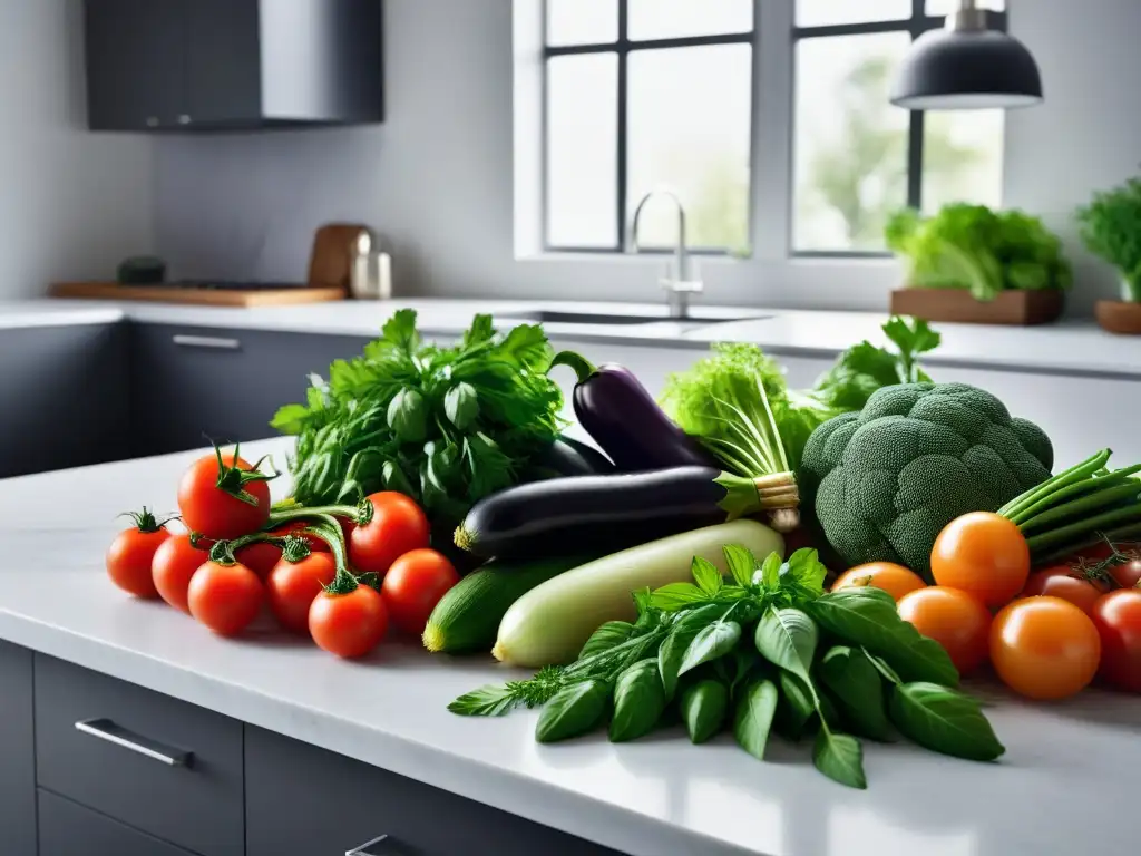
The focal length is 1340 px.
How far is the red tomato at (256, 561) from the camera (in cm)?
107.9
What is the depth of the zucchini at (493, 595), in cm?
98.4
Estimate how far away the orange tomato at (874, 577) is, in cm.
97.5
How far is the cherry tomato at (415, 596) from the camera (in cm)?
101.3
